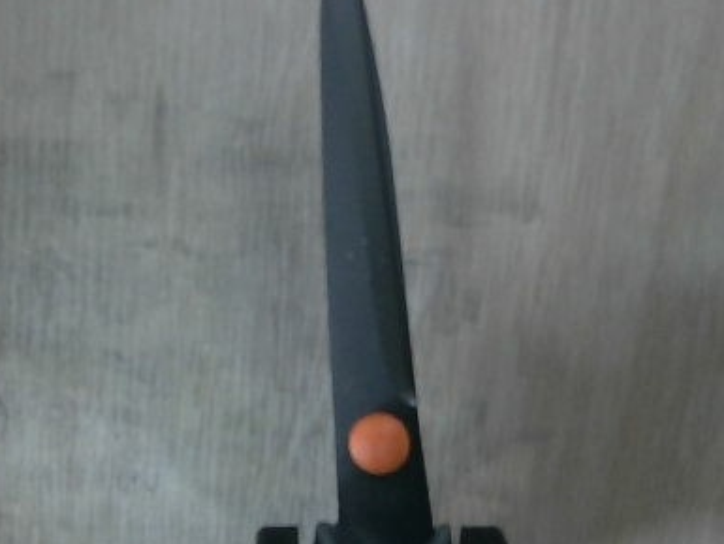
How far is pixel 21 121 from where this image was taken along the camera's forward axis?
0.160 meters

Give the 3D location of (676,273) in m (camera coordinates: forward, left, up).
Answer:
(0.162, -0.057, 0.000)

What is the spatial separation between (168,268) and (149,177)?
0.055 ft

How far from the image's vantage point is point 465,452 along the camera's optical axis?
0.167m

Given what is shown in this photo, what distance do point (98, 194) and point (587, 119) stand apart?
0.089 metres

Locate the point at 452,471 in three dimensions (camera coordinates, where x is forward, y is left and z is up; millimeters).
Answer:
(167, -17, -38)

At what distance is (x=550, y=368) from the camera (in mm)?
164

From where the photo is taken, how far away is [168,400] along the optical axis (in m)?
0.167

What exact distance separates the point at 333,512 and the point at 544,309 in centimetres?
5.6

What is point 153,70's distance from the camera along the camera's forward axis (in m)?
0.158

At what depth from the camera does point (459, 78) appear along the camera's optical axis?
0.516ft

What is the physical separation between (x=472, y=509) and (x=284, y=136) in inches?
3.10

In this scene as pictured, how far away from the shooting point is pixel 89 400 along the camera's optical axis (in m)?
0.167

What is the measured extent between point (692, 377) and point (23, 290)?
0.127 metres

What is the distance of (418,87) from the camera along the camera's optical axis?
0.158m

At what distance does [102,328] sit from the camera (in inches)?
6.50

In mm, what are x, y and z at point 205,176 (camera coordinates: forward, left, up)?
(161, 29, 17)

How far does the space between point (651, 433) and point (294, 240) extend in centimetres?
7.6
